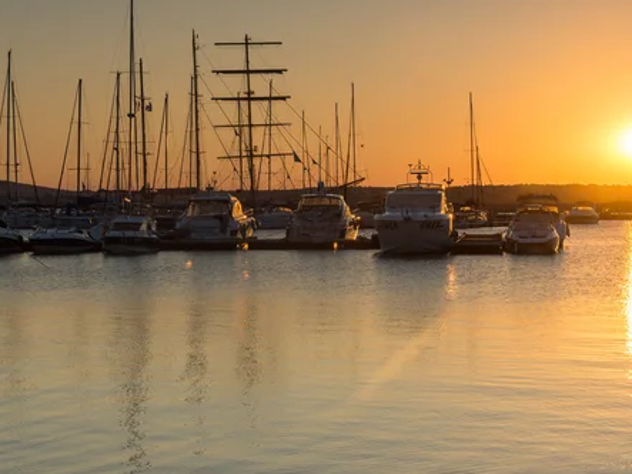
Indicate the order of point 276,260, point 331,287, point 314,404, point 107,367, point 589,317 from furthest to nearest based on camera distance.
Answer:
point 276,260 > point 331,287 > point 589,317 > point 107,367 > point 314,404

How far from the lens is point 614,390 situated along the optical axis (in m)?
17.1

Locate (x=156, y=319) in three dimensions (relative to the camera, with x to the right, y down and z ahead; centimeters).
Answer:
(-383, 197, 2990)

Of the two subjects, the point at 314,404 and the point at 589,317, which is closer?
the point at 314,404

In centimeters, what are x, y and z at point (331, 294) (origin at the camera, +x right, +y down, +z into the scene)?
(48, 177, 3820)

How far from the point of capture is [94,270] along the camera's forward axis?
52909mm

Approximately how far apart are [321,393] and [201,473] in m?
4.95

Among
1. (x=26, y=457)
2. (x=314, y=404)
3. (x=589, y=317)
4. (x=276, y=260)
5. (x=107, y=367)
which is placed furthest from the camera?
(x=276, y=260)

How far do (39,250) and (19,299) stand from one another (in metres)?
29.8

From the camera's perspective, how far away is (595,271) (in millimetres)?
51411

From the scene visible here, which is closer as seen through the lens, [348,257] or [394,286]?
[394,286]

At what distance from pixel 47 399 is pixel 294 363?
195 inches

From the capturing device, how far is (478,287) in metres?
40.9

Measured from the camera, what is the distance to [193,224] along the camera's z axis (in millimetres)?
68190

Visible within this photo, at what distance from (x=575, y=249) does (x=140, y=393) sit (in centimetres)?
6043

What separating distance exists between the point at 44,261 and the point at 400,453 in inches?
1965

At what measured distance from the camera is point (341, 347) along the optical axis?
2292 centimetres

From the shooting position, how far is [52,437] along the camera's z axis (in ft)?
46.3

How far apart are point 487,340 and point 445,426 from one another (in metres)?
9.76

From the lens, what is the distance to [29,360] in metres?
21.1

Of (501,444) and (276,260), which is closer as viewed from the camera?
(501,444)

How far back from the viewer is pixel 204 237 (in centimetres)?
6768

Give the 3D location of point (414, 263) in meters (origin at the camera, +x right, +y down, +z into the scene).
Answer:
(4.41, 1.18, 55.69)
